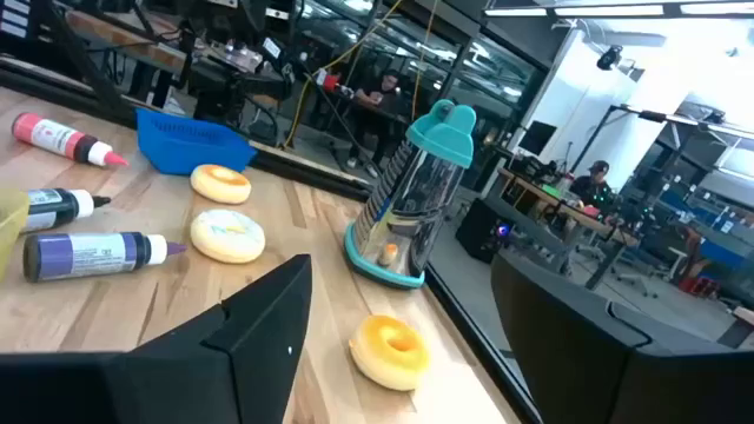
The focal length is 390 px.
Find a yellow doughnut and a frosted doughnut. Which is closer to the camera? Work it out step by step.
Yellow doughnut: at (389, 348), depth ≈ 35.7 cm
Frosted doughnut: at (226, 234), depth ≈ 41.0 cm
Comparison: 35.7 < 41.0
Answer: yellow doughnut
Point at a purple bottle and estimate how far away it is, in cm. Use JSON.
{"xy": [61, 254], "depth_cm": 28.6}
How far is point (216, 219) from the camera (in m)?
0.431
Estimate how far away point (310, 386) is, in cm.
31.5
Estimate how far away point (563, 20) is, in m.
4.551
